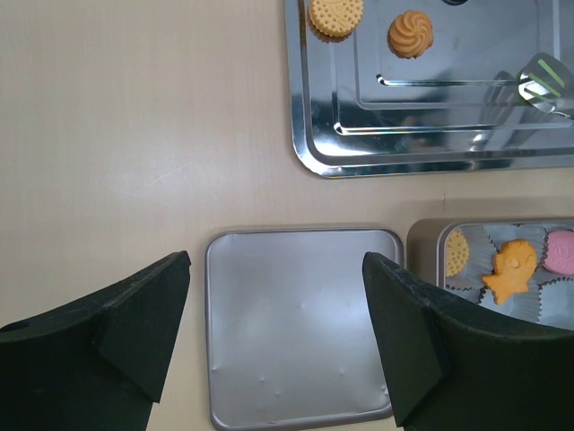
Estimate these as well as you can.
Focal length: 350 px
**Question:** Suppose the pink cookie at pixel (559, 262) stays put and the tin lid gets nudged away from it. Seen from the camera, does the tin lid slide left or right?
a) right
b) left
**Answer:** b

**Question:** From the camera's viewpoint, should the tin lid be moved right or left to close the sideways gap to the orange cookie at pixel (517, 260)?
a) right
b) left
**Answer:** a

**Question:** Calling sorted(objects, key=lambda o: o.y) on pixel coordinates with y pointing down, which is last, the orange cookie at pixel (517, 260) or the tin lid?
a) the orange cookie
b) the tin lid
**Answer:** b

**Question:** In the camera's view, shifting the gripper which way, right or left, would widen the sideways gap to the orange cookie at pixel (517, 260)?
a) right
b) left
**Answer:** b

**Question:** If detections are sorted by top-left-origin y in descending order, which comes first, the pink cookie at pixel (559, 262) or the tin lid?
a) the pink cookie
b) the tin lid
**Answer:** b

